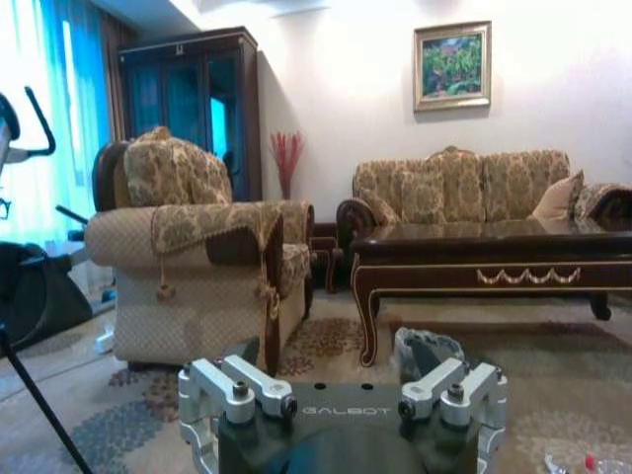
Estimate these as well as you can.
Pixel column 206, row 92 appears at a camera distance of 354.2 cm.
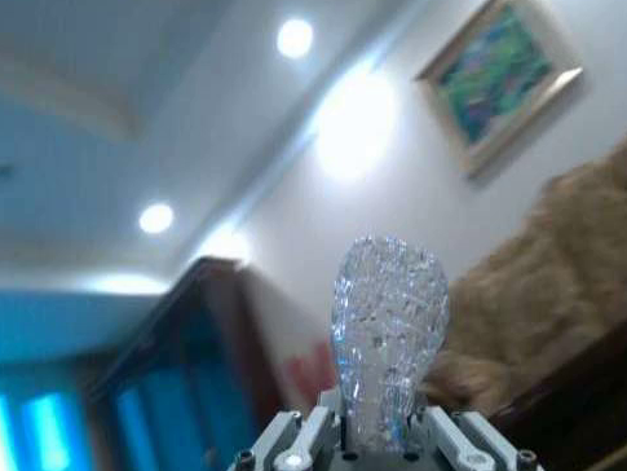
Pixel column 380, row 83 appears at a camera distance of 303.3 cm.
